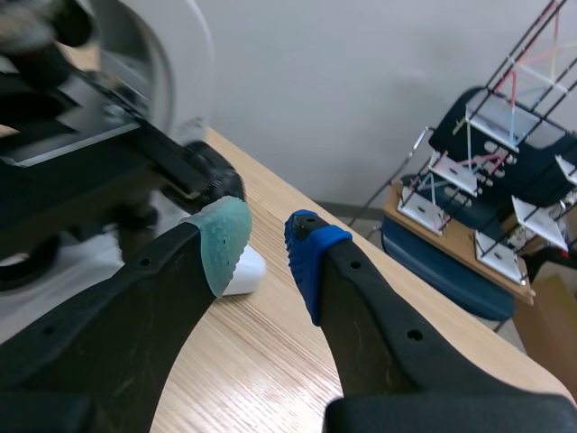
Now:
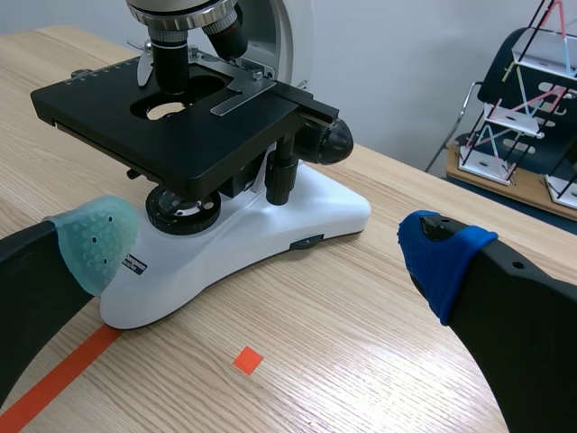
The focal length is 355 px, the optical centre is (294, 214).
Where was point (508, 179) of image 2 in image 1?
[440, 230]
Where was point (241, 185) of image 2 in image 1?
[96, 227]
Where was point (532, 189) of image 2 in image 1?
[460, 244]
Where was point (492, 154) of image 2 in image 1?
[431, 202]
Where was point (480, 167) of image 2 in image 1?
[417, 212]
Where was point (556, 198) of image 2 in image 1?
[480, 257]
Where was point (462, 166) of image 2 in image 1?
[400, 208]
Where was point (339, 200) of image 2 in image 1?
hidden
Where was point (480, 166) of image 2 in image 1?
[418, 211]
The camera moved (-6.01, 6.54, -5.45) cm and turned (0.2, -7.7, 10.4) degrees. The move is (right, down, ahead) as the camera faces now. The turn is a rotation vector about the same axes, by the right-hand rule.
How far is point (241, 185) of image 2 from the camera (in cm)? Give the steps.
Match in image 1: (96, 227)
Lens distortion: small
With the camera's turn undone = (96, 227) rotated by (-0.2, 7.7, -10.4) degrees = (159, 257)
Disparity in x = 159 - 241 = -82 px
Pixels from centre = 159 - 294 = -135 px
Depth = (focal length * move right - pixels from centre * move ahead) / disparity = (355 * (-6.01) - (-135) * (-5.45)) / (-82) = (-2133.55 - 735.75) / (-82) = -2869.3 / (-82) = 35.0 cm
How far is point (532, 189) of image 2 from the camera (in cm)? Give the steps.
Match in image 1: (460, 244)
Lens distortion: small
With the camera's turn undone = (460, 244) rotated by (-0.2, 7.7, -10.4) degrees = (525, 210)
Disparity in y = 210 - 189 = 21 px
Pixels from centre = 210 - 214 = -4 px
Depth = (focal length * move down - pixels from centre * move ahead) / disparity = (355 * 6.54 - (-4) * (-5.45)) / 21 = (2321.7 - 21.8) / 21 = 2299.9 / 21 = 109.5 cm
